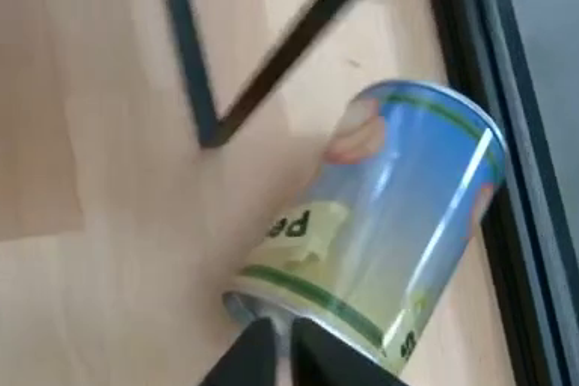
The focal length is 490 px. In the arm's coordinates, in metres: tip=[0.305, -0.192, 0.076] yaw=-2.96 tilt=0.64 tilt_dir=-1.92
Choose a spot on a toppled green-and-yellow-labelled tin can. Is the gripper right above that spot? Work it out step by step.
Toppled green-and-yellow-labelled tin can: pixel (383, 222)
Going straight down, the gripper lands at: (184, 353)
Gap right in the picture: about 0.055 m
Gap up in the picture: about 0.044 m
Picture right, in the arm's axes = (cos(yaw), sin(yaw)) = (cos(-2.96), sin(-2.96)) = (-0.984, -0.181)
Picture up, in the arm's axes = (-sin(yaw), cos(yaw)) = (0.181, -0.984)
Move = gap right * picture right + gap up * picture up = 0.055 * (-0.984, -0.181) + 0.044 * (0.181, -0.984) = (-0.046, -0.053) m
Goal = tip + move = (0.305, -0.192) + (-0.046, -0.053) = (0.259, -0.245) m
Distance to move = sqrt((-0.046)^2 + (-0.053)^2) = 0.070 m
Lined up (within 0.02 m)? 0.070 >= 0.02, so no
